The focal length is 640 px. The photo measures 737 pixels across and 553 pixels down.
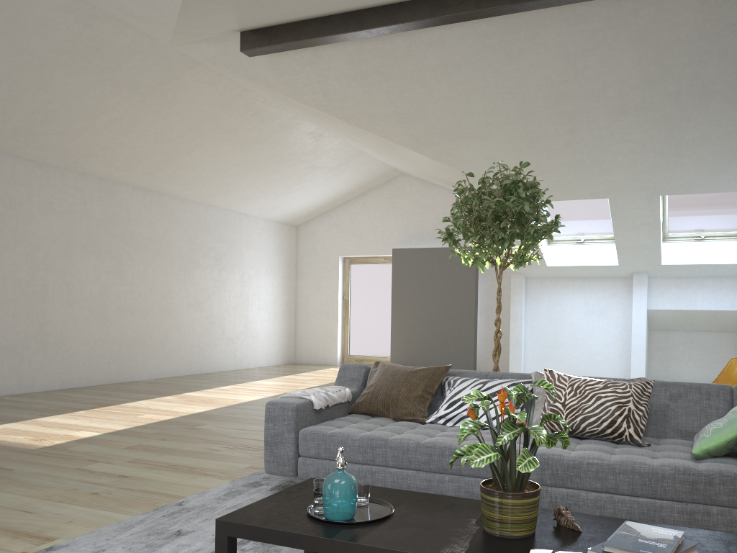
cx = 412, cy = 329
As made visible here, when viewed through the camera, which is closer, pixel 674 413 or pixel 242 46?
pixel 674 413

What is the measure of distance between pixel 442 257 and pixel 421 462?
28.1 ft

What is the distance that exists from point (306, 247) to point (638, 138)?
301 inches

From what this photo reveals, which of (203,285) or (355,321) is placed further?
(355,321)

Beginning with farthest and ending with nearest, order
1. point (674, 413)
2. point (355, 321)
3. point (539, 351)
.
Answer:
1. point (355, 321)
2. point (539, 351)
3. point (674, 413)

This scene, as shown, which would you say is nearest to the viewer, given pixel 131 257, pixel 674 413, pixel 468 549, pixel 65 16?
pixel 468 549

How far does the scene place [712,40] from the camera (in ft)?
17.5

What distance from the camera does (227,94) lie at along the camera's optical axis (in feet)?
25.0

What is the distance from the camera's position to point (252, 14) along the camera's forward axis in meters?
4.99

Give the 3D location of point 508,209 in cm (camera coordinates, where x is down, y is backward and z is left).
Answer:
(-72, -385, -58)

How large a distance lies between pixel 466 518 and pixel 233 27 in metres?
5.07

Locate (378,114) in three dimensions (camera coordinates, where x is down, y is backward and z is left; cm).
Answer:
(-234, -695, 37)

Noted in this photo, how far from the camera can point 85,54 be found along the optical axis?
20.3 ft

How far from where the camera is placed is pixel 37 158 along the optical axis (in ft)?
24.9

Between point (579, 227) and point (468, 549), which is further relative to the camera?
point (579, 227)

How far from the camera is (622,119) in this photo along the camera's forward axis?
21.1 ft

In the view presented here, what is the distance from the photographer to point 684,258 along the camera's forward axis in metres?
9.05

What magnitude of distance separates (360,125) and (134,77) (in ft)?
7.94

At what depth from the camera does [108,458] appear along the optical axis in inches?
171

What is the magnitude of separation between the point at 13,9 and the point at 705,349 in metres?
9.75

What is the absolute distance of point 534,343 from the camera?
1027 cm

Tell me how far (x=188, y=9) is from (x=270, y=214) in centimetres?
762

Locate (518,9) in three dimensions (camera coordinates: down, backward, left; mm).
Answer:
(-2562, -5108, -846)
